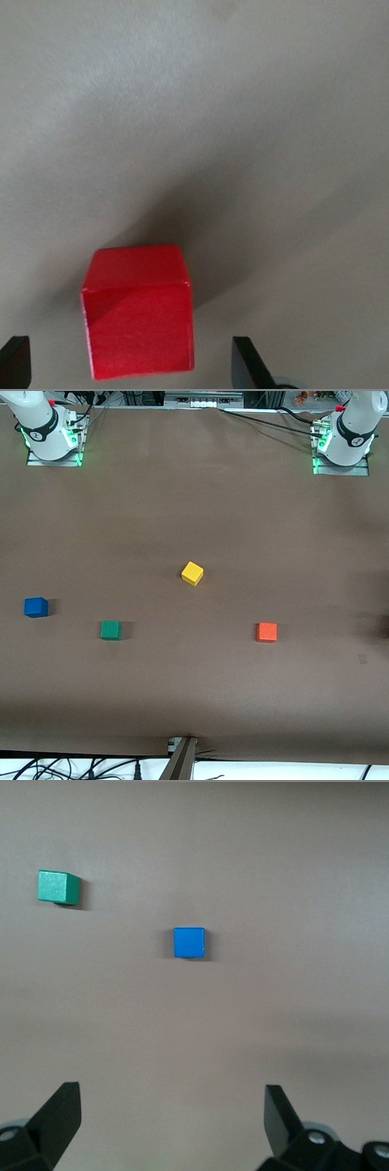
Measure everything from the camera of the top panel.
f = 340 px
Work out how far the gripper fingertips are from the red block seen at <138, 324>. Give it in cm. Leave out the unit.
3.1
